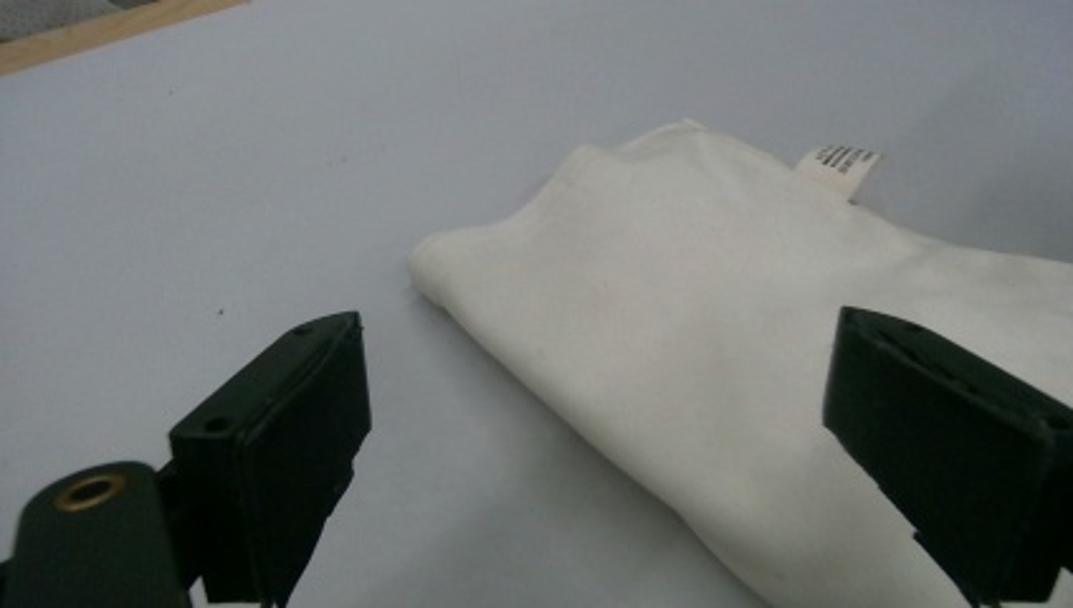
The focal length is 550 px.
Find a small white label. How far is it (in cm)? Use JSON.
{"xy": [836, 165], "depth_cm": 18.7}
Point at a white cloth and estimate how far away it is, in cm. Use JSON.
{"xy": [656, 287], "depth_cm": 16.1}
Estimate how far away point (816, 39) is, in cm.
30.2
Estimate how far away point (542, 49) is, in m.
0.29
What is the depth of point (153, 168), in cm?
23.6
